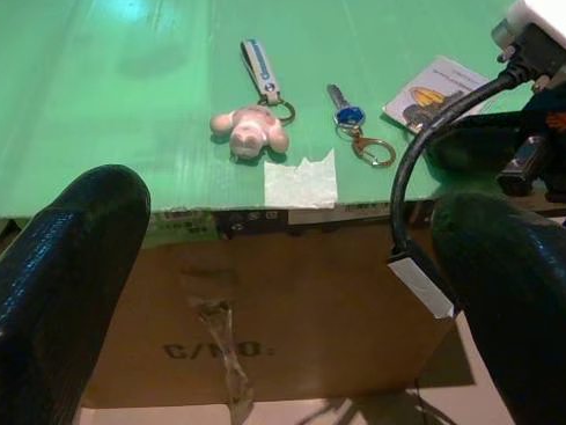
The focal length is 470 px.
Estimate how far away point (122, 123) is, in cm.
34.2
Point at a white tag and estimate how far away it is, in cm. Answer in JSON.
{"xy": [254, 53], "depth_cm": 37.6}
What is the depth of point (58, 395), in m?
0.065
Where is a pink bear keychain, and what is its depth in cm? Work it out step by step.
Pixel: (251, 126)
Edge pixels: (245, 108), (253, 157)
Apparent size = √((253 − 245)² + (157 − 108)²) = 50 px
Physical size ≈ 3.3 cm
Distance = focal length × physical size ÷ apparent size = 470 × 3.3 ÷ 50 = 31.0 cm
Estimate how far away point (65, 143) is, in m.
0.332
